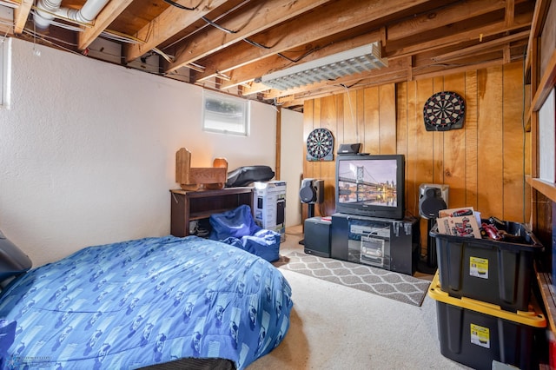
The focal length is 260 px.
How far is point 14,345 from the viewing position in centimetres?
137

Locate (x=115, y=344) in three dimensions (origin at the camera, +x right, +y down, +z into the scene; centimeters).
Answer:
(-85, 84, 138)

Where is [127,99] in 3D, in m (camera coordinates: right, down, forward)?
(-1.73, -0.98, 3.00)

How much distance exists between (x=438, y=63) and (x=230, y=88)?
2831mm

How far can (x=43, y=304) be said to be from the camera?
168 centimetres

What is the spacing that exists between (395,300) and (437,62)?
2.69 meters

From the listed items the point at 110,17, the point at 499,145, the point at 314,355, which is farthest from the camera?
the point at 499,145

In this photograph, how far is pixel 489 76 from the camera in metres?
3.05

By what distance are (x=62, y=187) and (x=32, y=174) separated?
0.82 ft

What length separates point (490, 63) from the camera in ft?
9.77

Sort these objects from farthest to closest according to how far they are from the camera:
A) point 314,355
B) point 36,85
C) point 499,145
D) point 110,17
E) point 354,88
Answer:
point 354,88 > point 499,145 > point 36,85 > point 110,17 > point 314,355

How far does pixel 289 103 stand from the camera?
4.98 meters

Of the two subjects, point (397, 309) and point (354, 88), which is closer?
point (397, 309)

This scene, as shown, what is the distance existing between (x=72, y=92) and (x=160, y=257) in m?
1.87

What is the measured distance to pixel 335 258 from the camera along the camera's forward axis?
3516 mm

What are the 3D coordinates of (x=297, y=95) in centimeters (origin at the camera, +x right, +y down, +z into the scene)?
(34, -154, 449)

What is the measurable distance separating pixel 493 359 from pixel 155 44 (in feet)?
11.6

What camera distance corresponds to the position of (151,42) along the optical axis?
2.52 metres

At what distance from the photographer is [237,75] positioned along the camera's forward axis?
11.8 ft

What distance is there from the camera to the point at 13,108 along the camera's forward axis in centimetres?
230

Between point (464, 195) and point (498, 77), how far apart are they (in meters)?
1.40

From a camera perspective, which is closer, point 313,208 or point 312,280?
point 312,280

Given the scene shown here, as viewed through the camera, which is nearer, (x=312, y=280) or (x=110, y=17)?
(x=110, y=17)
